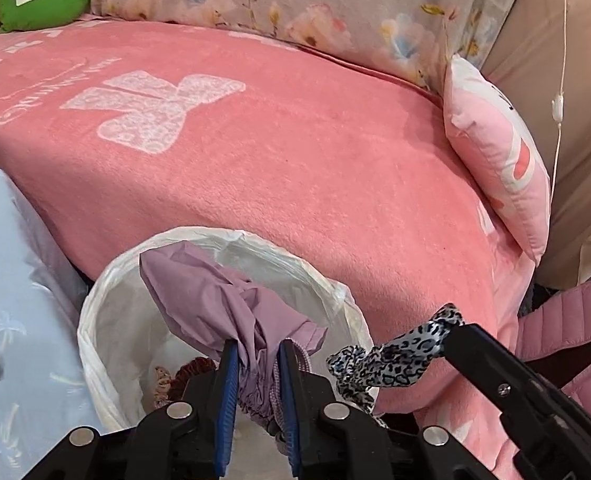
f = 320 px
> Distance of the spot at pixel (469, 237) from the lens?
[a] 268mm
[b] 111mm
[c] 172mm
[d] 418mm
d
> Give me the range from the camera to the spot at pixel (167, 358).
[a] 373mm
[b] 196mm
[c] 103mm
a
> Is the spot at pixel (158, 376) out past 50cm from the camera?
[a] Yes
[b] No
b
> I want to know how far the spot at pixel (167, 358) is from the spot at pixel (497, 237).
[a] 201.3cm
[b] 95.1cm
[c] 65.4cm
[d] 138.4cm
c
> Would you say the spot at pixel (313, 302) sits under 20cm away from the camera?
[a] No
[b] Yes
a
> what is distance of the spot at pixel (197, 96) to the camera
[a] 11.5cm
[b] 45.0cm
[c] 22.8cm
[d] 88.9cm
b
